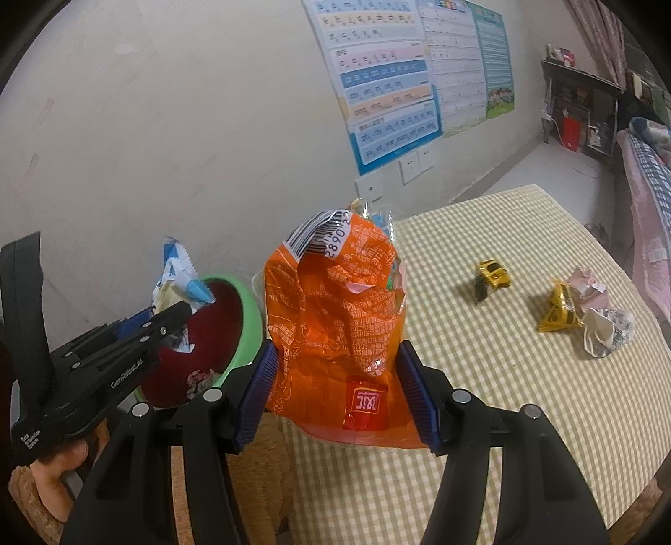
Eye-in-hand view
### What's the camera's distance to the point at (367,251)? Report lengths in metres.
0.105

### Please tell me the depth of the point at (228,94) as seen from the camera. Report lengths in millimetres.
372

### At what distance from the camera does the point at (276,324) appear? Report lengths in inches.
4.3

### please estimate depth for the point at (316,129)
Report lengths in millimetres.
522

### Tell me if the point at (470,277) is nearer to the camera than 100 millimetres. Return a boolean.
False

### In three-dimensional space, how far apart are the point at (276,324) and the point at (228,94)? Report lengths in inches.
19.8

